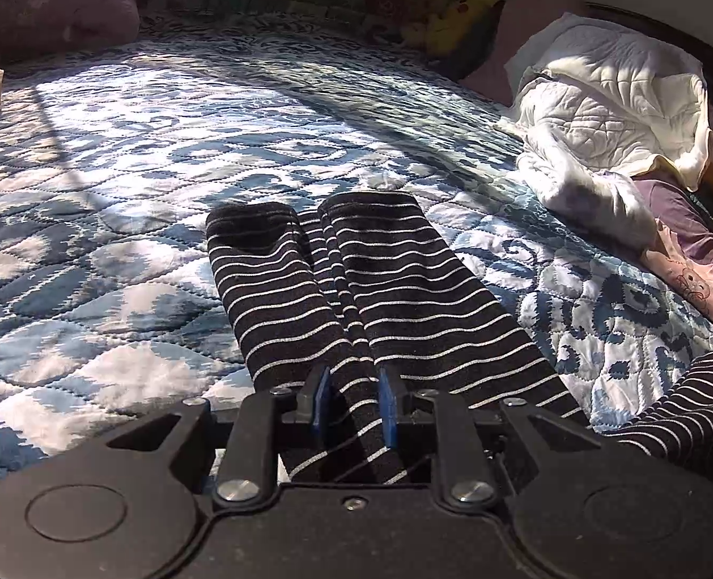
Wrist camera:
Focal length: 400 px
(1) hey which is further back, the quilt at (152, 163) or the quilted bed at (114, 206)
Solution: the quilt
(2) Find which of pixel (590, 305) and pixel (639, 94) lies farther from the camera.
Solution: pixel (639, 94)
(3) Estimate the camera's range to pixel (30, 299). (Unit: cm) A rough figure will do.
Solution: 17 cm
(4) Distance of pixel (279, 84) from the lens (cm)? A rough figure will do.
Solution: 66 cm
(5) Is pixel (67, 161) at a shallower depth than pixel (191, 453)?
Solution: no
